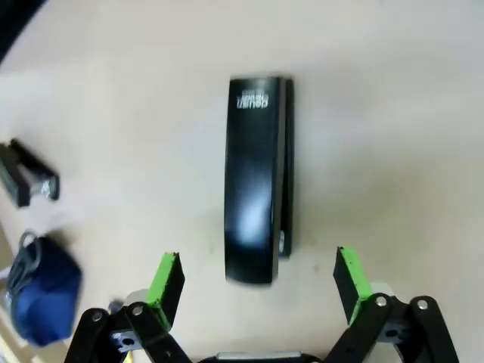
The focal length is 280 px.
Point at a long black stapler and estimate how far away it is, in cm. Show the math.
Pixel: (256, 178)
Edges: (257, 284), (261, 76)
Size in pixels = sqrt((261 - 257)^2 + (284 - 76)^2) = 208 px
Actual size: about 11.1 cm
Depth = focal length * actual size / size in pixels = 280 * 11.1 / 208 = 14.9 cm
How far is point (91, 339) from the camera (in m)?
0.076
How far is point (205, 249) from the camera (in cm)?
21.3
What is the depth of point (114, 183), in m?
0.226
